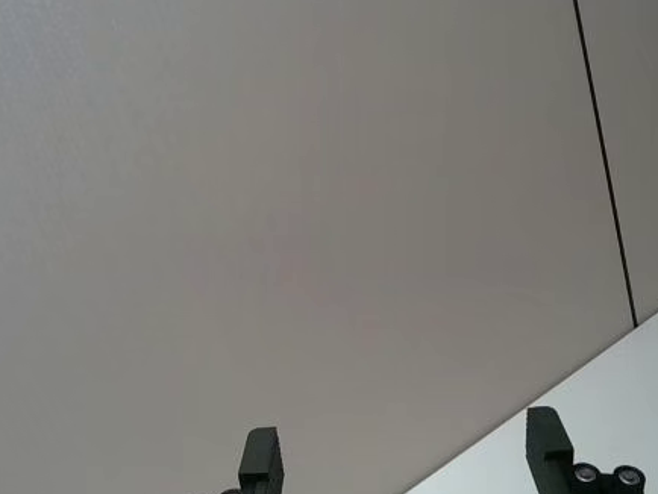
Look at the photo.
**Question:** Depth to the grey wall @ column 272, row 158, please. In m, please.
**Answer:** Maybe 0.33m.

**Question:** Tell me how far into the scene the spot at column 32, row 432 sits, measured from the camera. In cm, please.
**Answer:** That's 30cm.

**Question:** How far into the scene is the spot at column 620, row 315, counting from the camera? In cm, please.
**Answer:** I'd say 47cm.

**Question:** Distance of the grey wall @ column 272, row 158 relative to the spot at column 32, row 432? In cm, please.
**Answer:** Just about 18cm.

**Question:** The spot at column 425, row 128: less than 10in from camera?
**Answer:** No.

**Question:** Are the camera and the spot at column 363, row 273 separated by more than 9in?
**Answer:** Yes.

